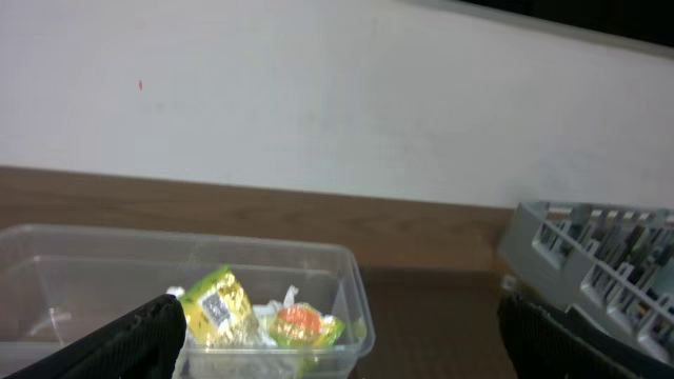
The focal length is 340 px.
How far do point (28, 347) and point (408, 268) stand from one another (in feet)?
1.325

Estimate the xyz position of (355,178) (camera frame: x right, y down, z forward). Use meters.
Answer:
(0.031, -0.023, 0.679)

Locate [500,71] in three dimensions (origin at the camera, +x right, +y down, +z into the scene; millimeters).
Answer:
(296, -219, 624)

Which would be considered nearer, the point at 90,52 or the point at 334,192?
the point at 90,52

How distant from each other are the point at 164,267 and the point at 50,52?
422mm

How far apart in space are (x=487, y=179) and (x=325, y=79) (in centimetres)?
40.0

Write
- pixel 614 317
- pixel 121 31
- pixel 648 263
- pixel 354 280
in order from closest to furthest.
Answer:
pixel 354 280 → pixel 614 317 → pixel 121 31 → pixel 648 263

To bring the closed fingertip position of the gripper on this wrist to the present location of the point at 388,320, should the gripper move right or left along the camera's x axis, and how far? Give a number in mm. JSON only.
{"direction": "right", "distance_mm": 59}

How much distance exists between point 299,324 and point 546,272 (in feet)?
1.237

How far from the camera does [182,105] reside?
1.876ft

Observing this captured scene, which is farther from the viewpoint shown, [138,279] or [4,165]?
[4,165]

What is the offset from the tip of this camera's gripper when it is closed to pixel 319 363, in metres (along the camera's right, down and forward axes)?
(-0.014, 0.100, 0.167)

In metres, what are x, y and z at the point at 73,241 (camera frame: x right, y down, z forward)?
(-0.252, 0.049, 0.320)

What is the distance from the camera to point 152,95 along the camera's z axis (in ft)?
1.830

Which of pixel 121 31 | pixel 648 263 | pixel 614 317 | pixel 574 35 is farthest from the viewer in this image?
pixel 574 35

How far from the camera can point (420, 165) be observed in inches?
27.05

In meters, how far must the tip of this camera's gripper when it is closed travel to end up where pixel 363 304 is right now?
0.215

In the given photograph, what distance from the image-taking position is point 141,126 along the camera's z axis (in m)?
0.577

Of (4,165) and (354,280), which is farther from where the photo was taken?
(4,165)

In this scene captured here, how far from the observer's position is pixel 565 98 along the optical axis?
0.668 m

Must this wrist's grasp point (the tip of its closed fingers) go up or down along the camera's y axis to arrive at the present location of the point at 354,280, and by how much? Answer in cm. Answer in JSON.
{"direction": "down", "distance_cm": 5.2}

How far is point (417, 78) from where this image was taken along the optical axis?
609mm

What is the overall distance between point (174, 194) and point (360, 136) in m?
0.345

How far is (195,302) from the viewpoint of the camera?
0.295 metres

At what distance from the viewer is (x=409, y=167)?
684 millimetres

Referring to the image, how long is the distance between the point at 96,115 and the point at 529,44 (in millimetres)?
757

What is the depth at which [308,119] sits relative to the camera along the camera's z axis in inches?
24.14
